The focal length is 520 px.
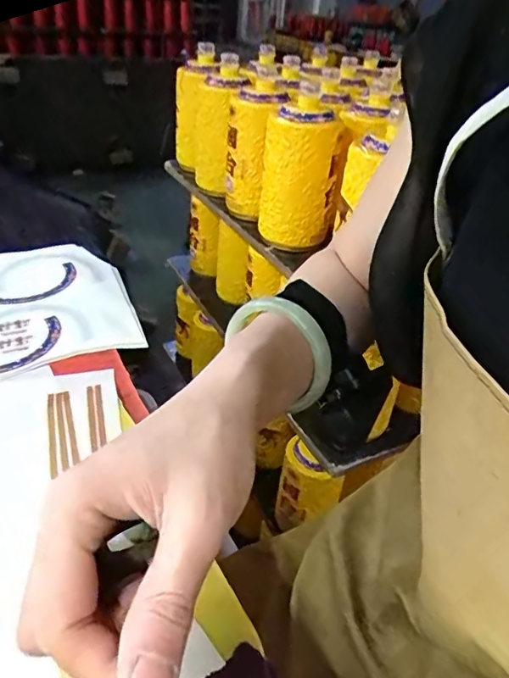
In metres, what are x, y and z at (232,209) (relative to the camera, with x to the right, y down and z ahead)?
(-0.031, -0.188, 0.752)

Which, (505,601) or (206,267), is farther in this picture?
(206,267)

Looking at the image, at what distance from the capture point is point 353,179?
517mm

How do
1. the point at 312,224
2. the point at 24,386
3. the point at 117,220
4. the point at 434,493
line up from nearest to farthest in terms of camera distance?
the point at 434,493 < the point at 24,386 < the point at 312,224 < the point at 117,220

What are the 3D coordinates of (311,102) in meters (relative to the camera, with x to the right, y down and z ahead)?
(0.066, -0.275, 0.599)

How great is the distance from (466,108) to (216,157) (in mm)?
588

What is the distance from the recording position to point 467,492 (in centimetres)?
18.9

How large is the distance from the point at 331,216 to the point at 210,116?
264 millimetres

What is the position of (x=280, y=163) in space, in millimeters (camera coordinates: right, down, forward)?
(30, -206, 606)

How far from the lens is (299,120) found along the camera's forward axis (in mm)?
587

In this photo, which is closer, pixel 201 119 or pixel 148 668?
pixel 148 668

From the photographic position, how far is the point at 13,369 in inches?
16.82

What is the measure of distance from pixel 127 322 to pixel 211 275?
474 mm

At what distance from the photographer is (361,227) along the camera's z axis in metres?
0.37

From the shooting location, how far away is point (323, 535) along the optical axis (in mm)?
402

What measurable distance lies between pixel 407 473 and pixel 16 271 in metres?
0.46

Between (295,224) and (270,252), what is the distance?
0.05 meters

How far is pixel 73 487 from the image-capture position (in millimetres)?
192

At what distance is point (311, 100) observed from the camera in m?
0.60

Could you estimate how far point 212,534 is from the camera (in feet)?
0.61

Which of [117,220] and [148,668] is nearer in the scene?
[148,668]

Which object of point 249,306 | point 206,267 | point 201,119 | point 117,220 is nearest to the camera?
point 249,306

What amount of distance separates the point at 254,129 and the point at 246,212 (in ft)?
0.37
